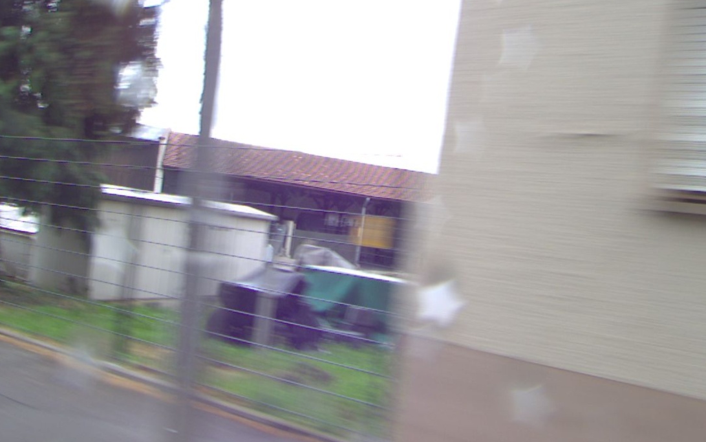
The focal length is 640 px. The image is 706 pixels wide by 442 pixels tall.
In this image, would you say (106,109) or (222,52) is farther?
(106,109)

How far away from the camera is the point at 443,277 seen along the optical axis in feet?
13.2

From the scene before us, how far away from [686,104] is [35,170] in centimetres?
740

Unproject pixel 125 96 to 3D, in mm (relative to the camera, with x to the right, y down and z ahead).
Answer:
(-2239, -1162, 6157)

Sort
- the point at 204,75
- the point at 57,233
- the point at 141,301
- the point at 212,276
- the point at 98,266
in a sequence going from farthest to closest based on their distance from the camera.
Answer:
the point at 141,301 → the point at 98,266 → the point at 57,233 → the point at 204,75 → the point at 212,276

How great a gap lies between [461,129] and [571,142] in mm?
646

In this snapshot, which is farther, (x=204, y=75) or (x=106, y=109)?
(x=106, y=109)

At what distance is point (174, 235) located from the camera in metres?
12.9

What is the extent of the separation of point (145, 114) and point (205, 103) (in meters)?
1.29

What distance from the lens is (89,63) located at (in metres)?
6.27

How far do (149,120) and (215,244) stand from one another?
216 inches

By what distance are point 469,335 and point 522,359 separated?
1.09ft

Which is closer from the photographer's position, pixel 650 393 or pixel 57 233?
pixel 650 393

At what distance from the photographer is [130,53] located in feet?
20.2

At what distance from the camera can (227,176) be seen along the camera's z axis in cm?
259

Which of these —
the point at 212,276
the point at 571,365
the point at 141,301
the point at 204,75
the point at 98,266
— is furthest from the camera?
the point at 141,301

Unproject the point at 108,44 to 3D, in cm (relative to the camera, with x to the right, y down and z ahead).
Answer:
(-220, -152, 567)

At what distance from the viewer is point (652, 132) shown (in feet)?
11.6

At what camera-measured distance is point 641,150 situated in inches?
140

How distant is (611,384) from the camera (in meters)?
3.51

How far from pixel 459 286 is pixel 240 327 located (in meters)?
5.78

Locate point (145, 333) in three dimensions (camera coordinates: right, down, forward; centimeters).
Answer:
(-271, 141, 808)

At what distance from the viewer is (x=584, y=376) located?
3.59 m
